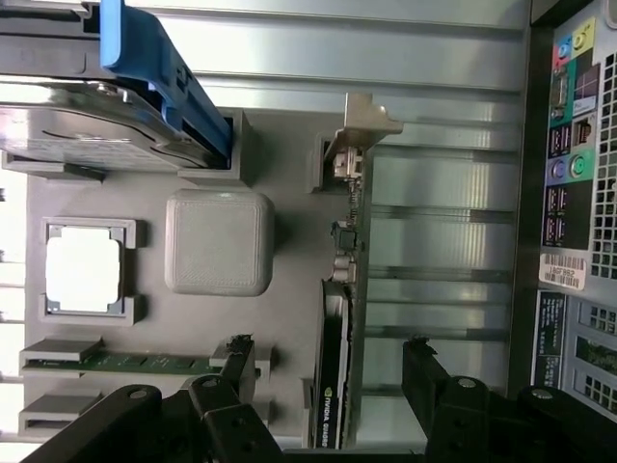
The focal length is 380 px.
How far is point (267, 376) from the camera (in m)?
0.219
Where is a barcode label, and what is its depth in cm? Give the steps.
Location: (562, 270)
Edges: (560, 286), (564, 256)
Span in the image = √((564 - 560)² + (286 - 256)²) = 30 px
Physical span ≈ 1.7 cm
Depth = focal length · physical span / span in the image = 380 · 1.7 / 30 = 21.5 cm
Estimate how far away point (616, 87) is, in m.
0.183
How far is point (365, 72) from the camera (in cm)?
24.4
